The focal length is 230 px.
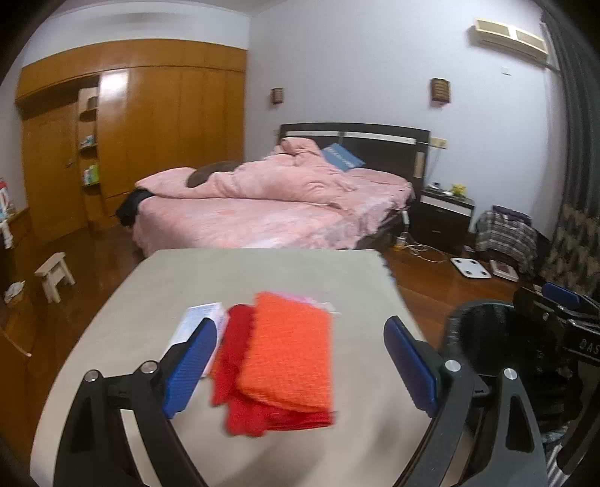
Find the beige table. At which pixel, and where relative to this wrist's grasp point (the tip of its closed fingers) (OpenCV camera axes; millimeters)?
(263, 270), offset (-76, -4, 341)

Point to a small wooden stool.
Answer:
(54, 275)

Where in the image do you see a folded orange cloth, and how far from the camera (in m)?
(289,352), 0.214 m

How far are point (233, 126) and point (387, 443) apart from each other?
387.8 cm

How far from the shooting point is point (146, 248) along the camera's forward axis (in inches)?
50.09

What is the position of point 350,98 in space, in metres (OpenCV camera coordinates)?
(0.568, -1.762, 2.102)

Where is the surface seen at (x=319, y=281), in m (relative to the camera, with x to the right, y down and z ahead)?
(0.038, 0.050, 0.442)

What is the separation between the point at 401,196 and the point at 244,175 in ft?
3.971

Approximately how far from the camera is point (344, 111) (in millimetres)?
2211

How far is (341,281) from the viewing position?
17.37 inches

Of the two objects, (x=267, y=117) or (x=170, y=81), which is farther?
(x=267, y=117)

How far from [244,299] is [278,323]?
15.6 centimetres

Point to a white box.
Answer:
(197, 312)

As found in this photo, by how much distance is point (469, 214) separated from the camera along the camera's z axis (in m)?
1.469

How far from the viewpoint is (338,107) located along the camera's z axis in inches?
87.96

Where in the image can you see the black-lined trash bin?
(484, 330)

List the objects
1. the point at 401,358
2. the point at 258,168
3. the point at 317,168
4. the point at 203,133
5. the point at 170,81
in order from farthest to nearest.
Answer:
1. the point at 203,133
2. the point at 170,81
3. the point at 317,168
4. the point at 258,168
5. the point at 401,358

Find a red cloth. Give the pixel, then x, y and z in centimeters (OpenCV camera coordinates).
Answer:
(229,368), at (-8.0, 12.8, 23.0)

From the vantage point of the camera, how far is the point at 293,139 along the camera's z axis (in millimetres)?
1587

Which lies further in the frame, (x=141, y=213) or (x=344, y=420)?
(x=141, y=213)

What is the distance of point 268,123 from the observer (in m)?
2.963

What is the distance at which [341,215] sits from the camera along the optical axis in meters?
1.054

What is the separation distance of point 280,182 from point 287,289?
823mm
